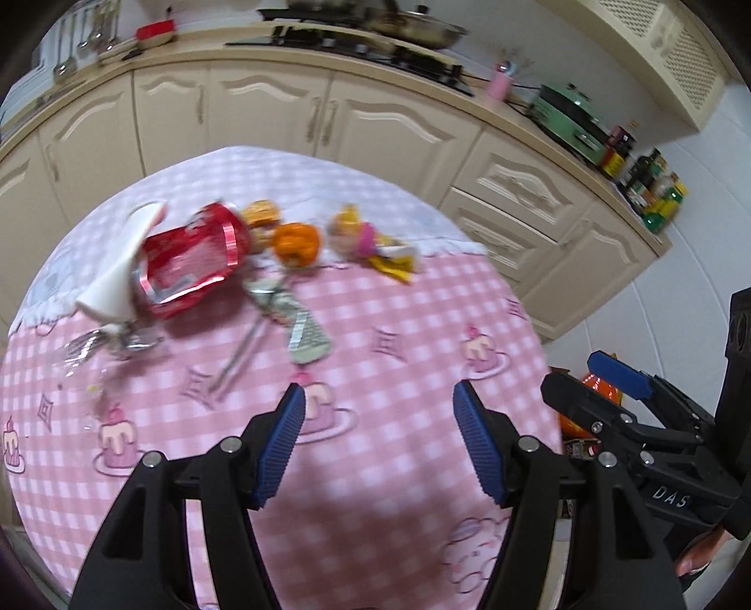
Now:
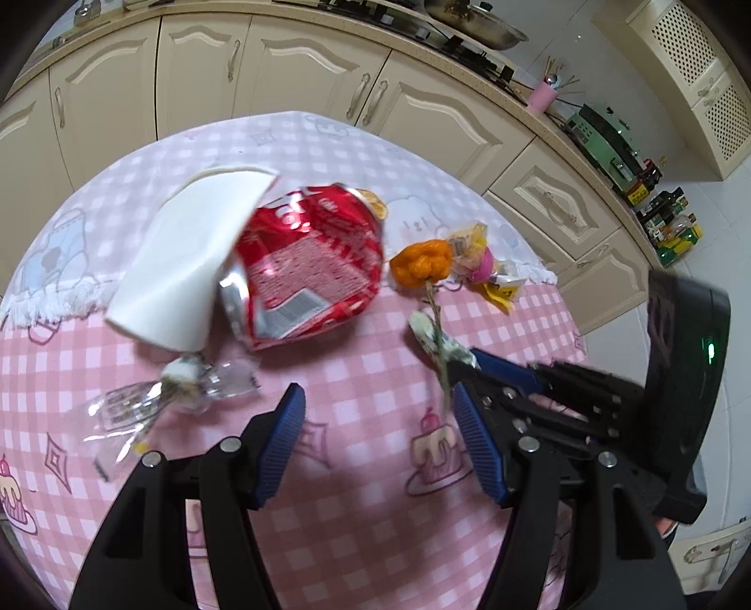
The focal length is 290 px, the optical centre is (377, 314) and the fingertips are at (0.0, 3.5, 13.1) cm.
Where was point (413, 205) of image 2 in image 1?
[311, 204]
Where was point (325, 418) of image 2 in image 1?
[212, 371]
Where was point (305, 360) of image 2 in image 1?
[203, 329]
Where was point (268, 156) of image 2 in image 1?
[199, 188]
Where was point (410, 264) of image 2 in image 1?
[276, 246]
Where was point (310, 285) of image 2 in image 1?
[192, 270]
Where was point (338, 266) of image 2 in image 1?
[213, 257]
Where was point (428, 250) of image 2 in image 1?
[288, 231]
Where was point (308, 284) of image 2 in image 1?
[191, 270]
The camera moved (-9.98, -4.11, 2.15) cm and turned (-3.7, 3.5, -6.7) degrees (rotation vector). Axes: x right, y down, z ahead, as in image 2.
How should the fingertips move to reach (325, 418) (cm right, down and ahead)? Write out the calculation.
Match in image 1: (212, 371)
Lens distortion: too large to triangulate
Depth by eye: about 14.5 cm
Right of the camera: about -2.8 cm
Down from the camera: about 5.5 cm
From the fingertips = (right, down, depth) - fingertips = (-2.8, 5.5, 14.5) - (0.0, 3.5, 13.1) = (-2.8, 2.0, 1.4) cm
Between the fingers? no
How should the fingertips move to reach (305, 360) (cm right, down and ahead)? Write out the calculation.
Match in image 1: (203, 329)
Lens distortion: too large to triangulate
Depth by eye: about 15.4 cm
Right of the camera = (x - centre x) * depth / focal length = (305 - 377) * 15.4 / 290 = -3.8 cm
Down from the camera = (y - centre y) * depth / focal length = (360 - 314) * 15.4 / 290 = 2.4 cm
From the fingertips = (right, down, depth) - fingertips = (-3.8, 2.4, 15.4) - (0.0, 3.5, 13.1) = (-3.8, -1.1, 2.3) cm
Between the fingers? no
